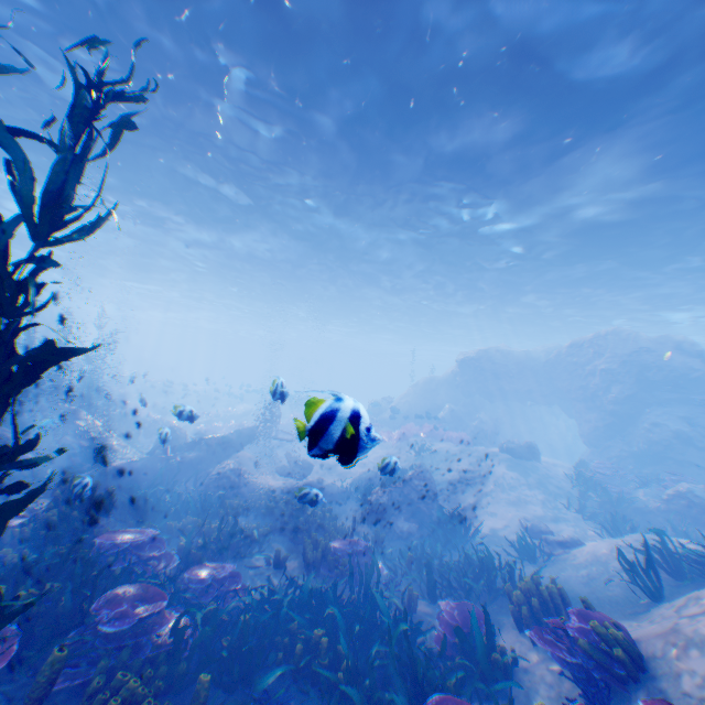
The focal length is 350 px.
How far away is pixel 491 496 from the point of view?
15.0m

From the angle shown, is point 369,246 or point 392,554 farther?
point 369,246

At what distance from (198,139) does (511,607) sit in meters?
15.9

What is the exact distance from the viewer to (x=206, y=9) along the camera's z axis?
776 centimetres

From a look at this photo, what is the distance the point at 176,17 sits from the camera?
8008mm

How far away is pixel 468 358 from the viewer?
25906 mm

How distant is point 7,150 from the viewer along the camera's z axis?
295 centimetres

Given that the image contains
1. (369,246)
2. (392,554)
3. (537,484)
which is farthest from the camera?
(369,246)

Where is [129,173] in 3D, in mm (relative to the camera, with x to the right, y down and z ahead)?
(-9448, -7581, 14930)

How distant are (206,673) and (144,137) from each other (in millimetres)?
15142

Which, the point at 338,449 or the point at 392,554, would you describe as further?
the point at 392,554

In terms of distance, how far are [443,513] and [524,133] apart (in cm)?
1223

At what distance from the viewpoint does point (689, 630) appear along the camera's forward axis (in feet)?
14.8

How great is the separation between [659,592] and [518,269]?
17624 mm

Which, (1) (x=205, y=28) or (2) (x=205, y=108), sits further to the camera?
(2) (x=205, y=108)

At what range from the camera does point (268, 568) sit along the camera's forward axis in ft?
29.5

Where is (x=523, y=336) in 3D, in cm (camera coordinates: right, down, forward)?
(2011, -187, 4138)

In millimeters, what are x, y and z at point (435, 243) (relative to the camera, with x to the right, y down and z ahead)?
(4383, -5719, 18578)

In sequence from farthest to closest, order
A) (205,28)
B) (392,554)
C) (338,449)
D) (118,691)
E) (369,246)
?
(369,246)
(392,554)
(205,28)
(118,691)
(338,449)

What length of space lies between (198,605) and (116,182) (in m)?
17.3

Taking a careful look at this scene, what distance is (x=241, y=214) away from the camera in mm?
17594

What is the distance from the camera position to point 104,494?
8.80 meters

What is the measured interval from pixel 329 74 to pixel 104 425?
1669cm
